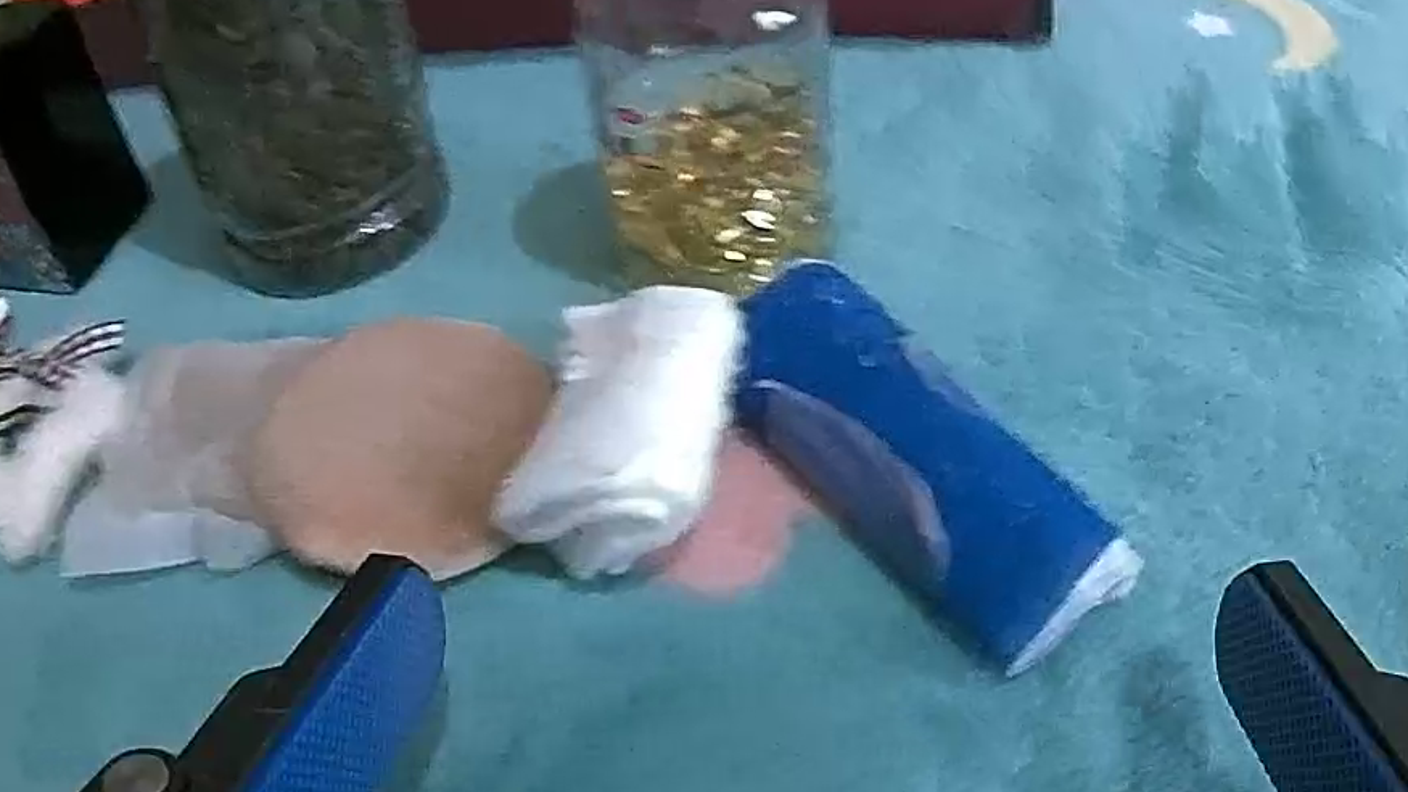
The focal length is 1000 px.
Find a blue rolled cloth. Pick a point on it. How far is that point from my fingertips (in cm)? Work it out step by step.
Where the fingertips would meet: pixel (832, 566), depth ≈ 12.9 cm
Blue rolled cloth: pixel (930, 474), depth ≈ 13.4 cm
Forward = object depth - fingertip depth = 13.4 - 12.9 = 0.5 cm
Right of the fingertips ≈ 1.4 cm
Down from the fingertips ≈ -1.2 cm
Straight-line distance = √(forward² + right² + down²) = √(0.5² + 1.4² + (-1.2)²) = 1.9 cm
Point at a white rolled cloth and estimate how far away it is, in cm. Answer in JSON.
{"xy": [641, 425], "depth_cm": 13.5}
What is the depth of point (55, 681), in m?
0.120
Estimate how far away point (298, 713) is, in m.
0.076
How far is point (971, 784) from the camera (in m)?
0.113
